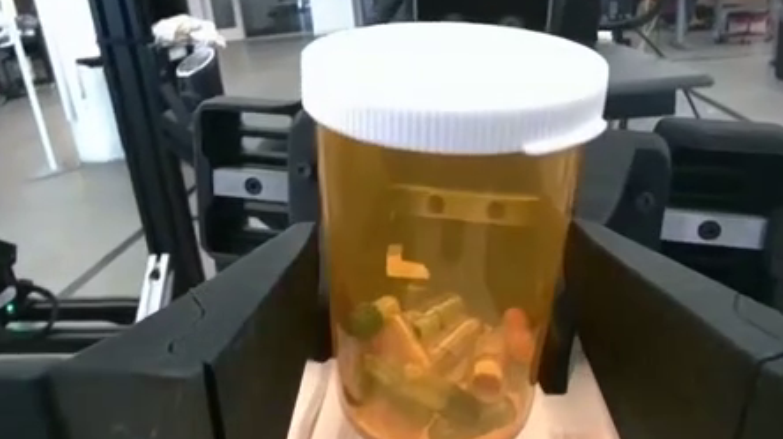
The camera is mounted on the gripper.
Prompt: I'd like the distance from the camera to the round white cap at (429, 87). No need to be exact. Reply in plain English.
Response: The camera is 8 cm from the round white cap at (429, 87).

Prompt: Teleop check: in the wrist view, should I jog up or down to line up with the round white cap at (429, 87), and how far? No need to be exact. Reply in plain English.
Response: Roughly 4 cm up.

